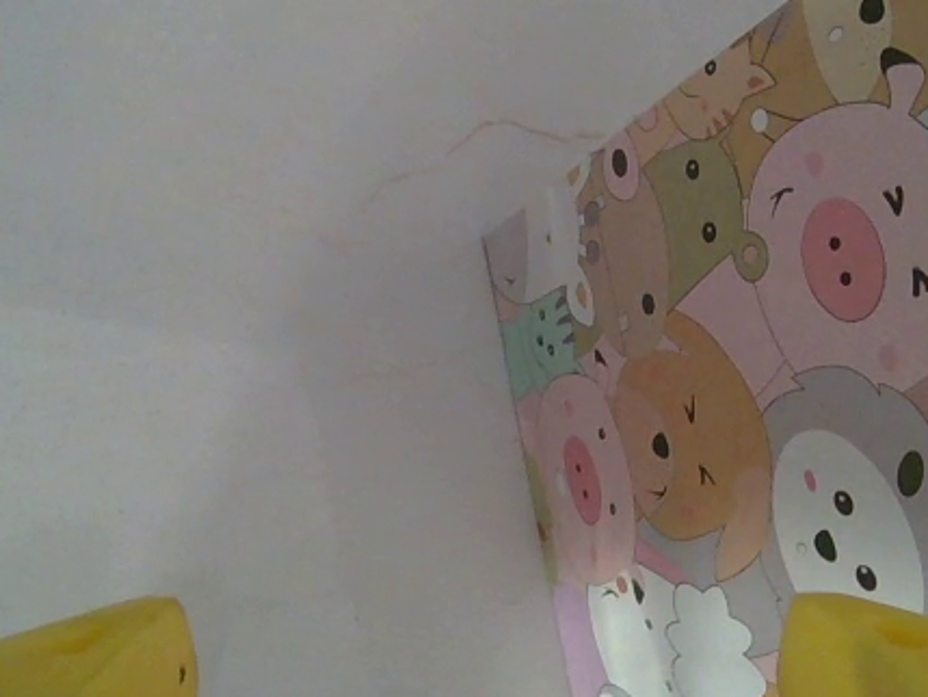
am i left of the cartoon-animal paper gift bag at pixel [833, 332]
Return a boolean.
True
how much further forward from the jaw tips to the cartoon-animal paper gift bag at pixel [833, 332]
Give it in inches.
3.8
